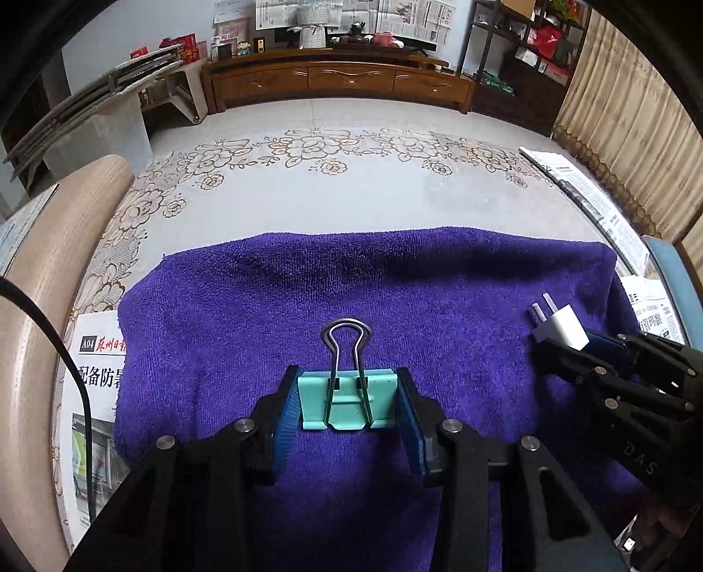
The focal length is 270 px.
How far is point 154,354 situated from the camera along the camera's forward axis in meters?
0.097

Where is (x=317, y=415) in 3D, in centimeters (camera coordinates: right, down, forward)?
(-1.3, 4.7, 10.9)

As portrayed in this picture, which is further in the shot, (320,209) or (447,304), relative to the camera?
(320,209)

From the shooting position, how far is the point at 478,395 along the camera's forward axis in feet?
0.408

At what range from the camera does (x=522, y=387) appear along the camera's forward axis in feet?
0.414

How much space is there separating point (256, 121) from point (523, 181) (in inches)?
57.24

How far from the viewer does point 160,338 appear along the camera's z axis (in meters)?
0.101

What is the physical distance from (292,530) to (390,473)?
0.172ft

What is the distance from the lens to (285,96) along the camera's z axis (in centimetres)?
131.6

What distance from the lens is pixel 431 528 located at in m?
0.090

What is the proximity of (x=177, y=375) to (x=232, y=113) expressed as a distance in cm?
181.9

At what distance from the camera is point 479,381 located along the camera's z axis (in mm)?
128

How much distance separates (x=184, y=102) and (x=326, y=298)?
73.31 inches

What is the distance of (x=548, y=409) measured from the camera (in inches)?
4.67

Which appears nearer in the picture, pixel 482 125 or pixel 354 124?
pixel 354 124

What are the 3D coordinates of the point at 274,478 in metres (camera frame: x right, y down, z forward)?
(-0.020, 0.047, 0.062)

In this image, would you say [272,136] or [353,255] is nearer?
[353,255]

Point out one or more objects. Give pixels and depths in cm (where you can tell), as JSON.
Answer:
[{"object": "beige padded bench", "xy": [48, 273]}, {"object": "charger", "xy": [565, 328], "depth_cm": 11.8}, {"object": "purple towel", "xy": [352, 299], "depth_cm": 14.5}, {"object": "blue seat", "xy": [672, 273]}, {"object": "teal binder clip", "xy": [347, 403], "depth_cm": 10.7}]
